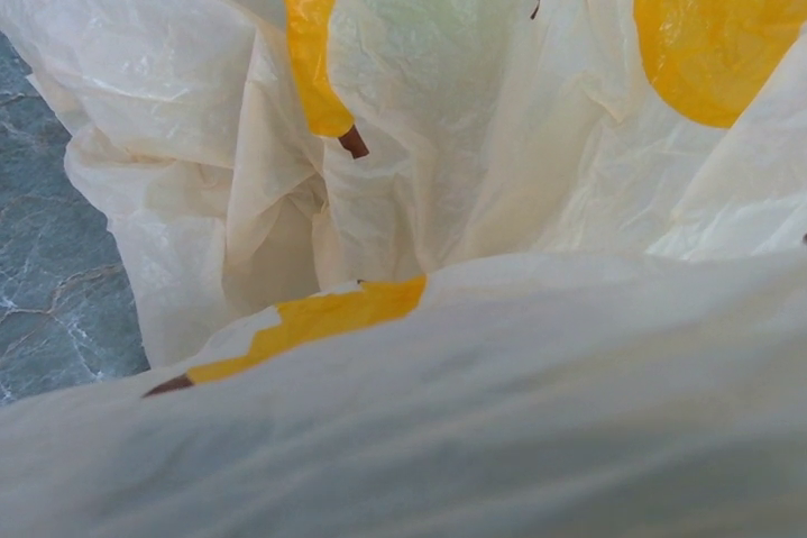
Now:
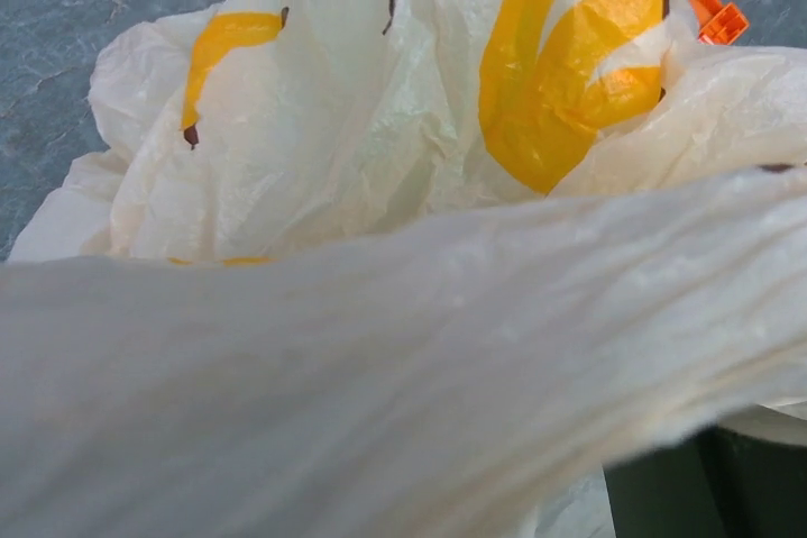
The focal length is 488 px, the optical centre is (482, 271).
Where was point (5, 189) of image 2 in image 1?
[28, 197]
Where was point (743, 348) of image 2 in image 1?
out of view
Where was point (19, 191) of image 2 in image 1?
[48, 202]
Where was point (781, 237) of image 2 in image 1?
out of view
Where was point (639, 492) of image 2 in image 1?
on the gripper
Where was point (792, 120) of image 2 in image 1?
out of view
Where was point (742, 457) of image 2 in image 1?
on the gripper
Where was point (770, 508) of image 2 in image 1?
on the gripper
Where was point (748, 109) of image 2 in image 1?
out of view
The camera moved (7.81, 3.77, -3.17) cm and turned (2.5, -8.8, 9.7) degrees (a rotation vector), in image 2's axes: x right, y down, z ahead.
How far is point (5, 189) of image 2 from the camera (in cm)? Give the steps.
Match in image 1: (28, 197)
Lens distortion: small
With the camera's turn undone = (28, 197) rotated by (-2.5, 8.8, -9.7) degrees = (148, 288)
Shift in x = 148 - 5 = 143 px
Pixels from centre = 148 - 482 = -334 px
Depth = (focal length · move right - pixels from centre · move ahead) / shift = (488 · 7.81 - (-334) · (-3.17)) / 143 = (3811.28 - 1058.78) / 143 = 2752.5 / 143 = 19.2 cm
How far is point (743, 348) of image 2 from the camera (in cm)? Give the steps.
Match in image 1: out of view, so can't triangulate
Depth ≈ 8.1 cm
